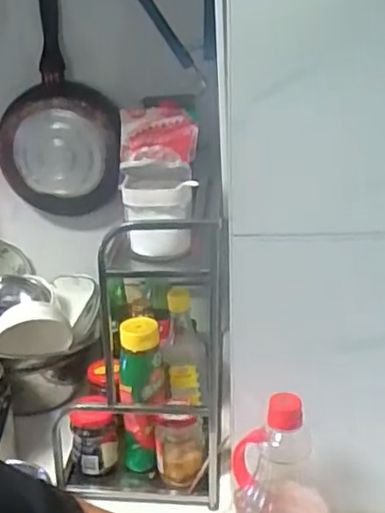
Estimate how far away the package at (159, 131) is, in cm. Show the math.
Opposite edges: (120, 133), (198, 133)
True size: about 13.8 cm
Apparent size = 198 - 120 = 78 px
Focal length: about 630 px
Depth = focal length * true size / apparent size = 630 * 13.8 / 78 = 111.5 cm
